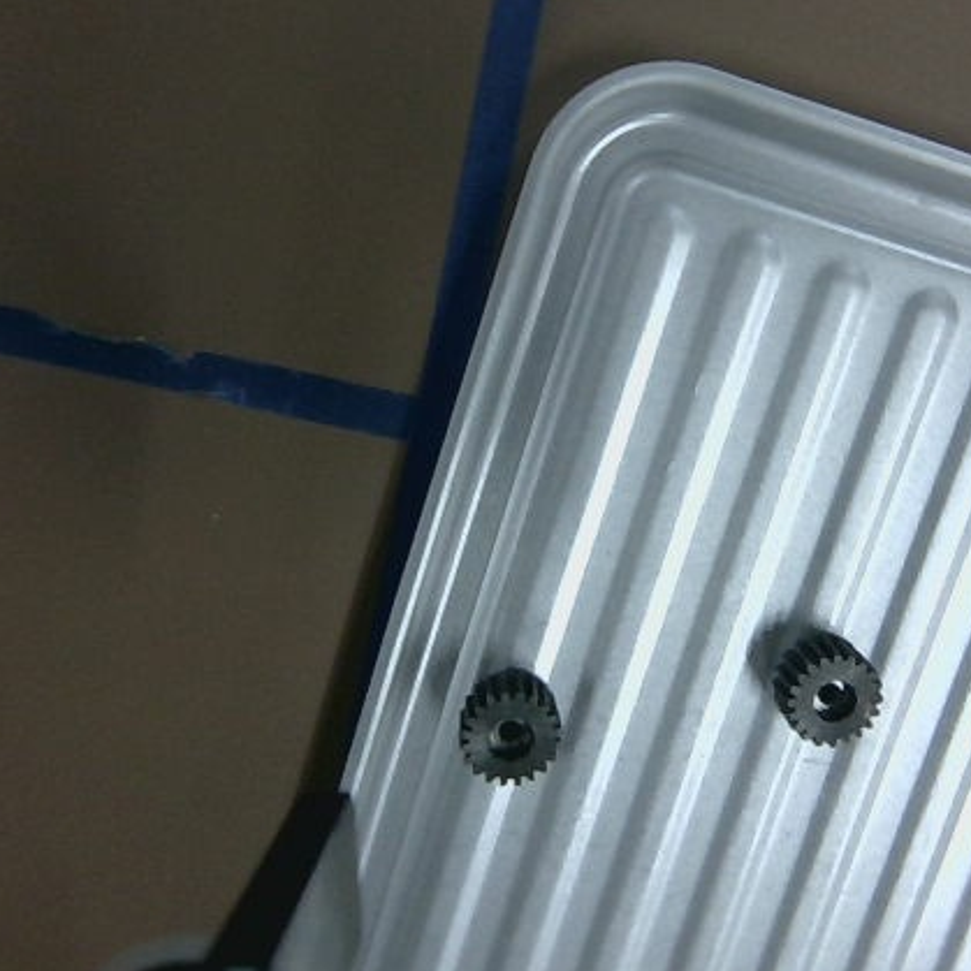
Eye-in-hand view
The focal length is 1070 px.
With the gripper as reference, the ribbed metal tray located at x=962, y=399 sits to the right.
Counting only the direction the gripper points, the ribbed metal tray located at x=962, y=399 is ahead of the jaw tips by 7.5 cm.
